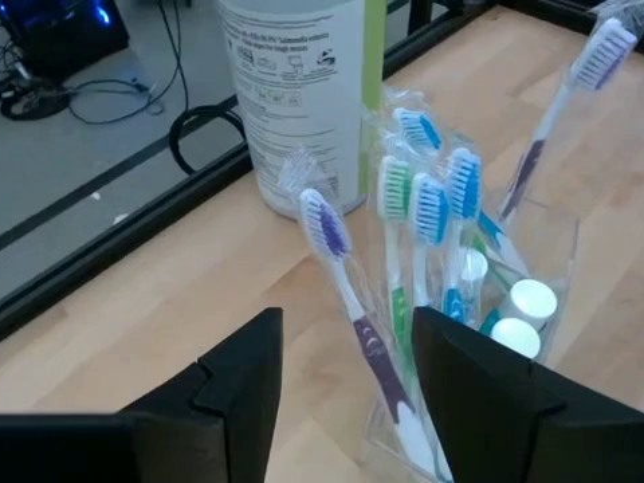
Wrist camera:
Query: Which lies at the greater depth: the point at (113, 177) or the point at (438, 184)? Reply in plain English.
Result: Looking at the point at (113, 177) and the point at (438, 184), the one further back is the point at (113, 177).
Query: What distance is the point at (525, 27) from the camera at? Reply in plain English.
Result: Judging by eye, the point at (525, 27) is 53.9 cm from the camera.
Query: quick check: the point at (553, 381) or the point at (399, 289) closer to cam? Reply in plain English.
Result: Checking the point at (553, 381) against the point at (399, 289), the one with less depth is the point at (553, 381).
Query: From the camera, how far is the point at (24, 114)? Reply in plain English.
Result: The estimated depth of the point at (24, 114) from the camera is 186.4 cm.
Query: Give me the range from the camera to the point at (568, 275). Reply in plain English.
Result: Seen from the camera, the point at (568, 275) lies at a depth of 33.3 cm.
